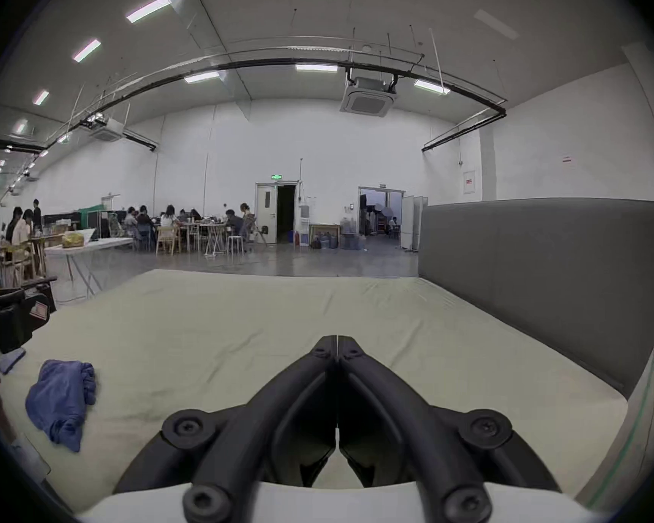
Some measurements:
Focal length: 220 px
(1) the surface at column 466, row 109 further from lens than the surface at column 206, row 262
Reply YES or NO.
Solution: YES
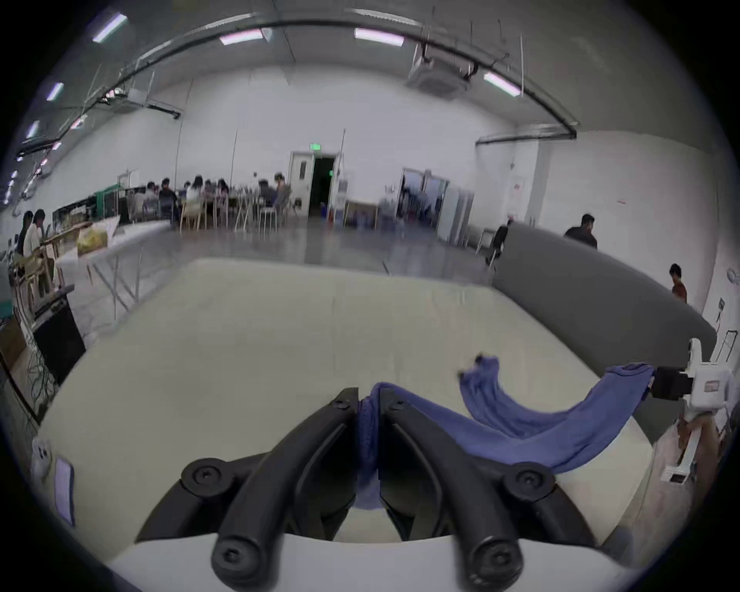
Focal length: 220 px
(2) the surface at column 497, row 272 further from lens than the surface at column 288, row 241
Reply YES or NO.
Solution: NO
